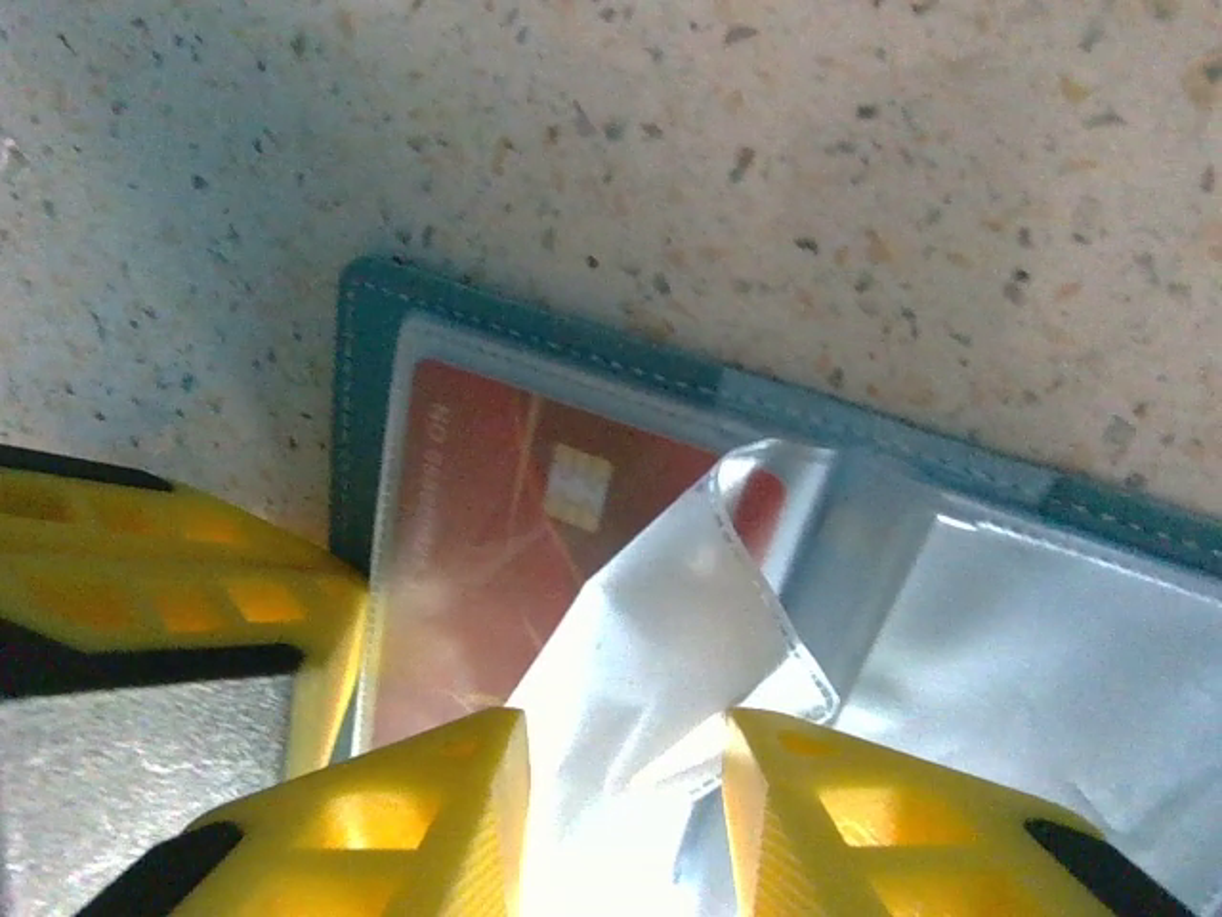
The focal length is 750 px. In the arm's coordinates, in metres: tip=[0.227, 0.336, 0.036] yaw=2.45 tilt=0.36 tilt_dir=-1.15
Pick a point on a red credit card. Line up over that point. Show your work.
Red credit card: at (524, 488)
Where the gripper would land: (649, 696)
Gap right in the picture ~ -0.020 m
Gap up in the picture ~ 0.026 m
Picture right, in the arm's axes = (cos(yaw), sin(yaw)) = (cos(2.45), sin(2.45)) = (-0.770, 0.638)
Picture up, in the arm's axes = (-sin(yaw), cos(yaw)) = (-0.638, -0.770)
Move = gap right * picture right + gap up * picture up = -0.020 * (-0.770, 0.638) + 0.026 * (-0.638, -0.770) = (-0.001, -0.033) m
New position = tip + move = (0.227, 0.336) + (-0.001, -0.033) = (0.226, 0.303) m
Distance to move = sqrt((-0.001)**2 + (-0.033)**2) = 0.033 m
Lined up to begin with (within 0.02 m)? 0.033 >= 0.02, so no
